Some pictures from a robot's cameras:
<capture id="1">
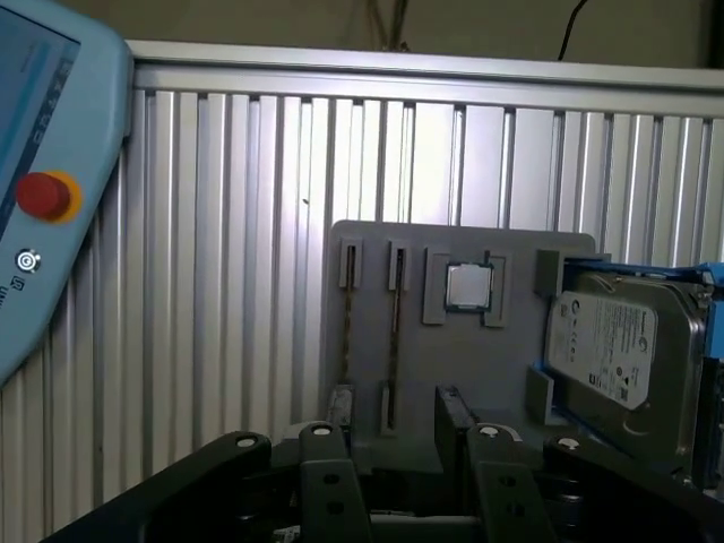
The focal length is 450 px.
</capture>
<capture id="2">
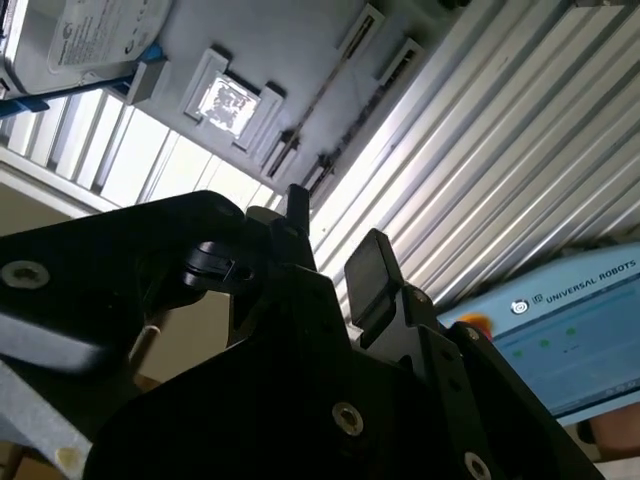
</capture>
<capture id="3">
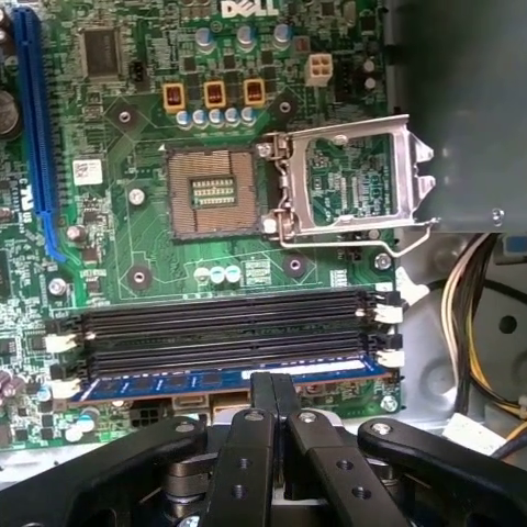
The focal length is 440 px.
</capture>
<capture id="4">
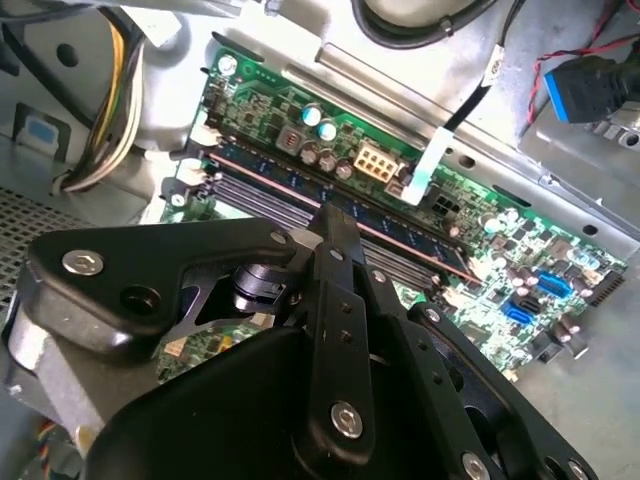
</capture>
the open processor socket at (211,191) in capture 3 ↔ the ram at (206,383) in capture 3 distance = 8.8 cm
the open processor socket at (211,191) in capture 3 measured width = 4.0 cm
